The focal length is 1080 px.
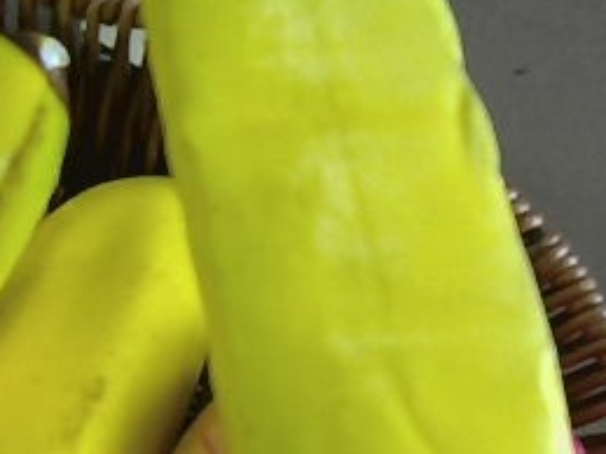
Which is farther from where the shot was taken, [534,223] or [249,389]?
[534,223]

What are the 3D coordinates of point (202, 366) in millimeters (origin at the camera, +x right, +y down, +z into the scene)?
(-17, 24, 185)

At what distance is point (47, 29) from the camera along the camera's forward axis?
222 mm

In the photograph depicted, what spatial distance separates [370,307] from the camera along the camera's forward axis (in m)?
0.110

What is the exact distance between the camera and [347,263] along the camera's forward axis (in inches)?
4.38

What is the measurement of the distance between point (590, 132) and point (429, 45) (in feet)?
0.464

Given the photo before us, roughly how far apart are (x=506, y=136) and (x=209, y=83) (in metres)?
0.148

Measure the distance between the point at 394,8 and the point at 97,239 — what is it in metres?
0.078

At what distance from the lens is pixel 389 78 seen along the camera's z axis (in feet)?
0.391

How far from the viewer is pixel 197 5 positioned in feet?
0.394

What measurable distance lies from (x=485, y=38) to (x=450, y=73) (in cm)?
14.2

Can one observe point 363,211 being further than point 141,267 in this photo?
No

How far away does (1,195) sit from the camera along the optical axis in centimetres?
15.5

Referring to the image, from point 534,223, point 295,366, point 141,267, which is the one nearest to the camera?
point 295,366

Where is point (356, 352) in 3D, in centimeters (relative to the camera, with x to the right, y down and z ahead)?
(0.5, 1.3, 10.9)

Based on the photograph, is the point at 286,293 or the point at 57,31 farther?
the point at 57,31

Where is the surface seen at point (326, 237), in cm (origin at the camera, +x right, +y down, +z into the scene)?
(0.2, 0.1, 11.2)

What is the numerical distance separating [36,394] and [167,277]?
0.030m

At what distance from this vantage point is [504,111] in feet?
0.836

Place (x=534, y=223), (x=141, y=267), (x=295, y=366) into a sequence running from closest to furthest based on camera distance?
(x=295, y=366), (x=141, y=267), (x=534, y=223)

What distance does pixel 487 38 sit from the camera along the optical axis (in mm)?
259

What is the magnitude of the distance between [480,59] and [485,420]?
0.162 metres

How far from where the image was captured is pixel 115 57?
222mm
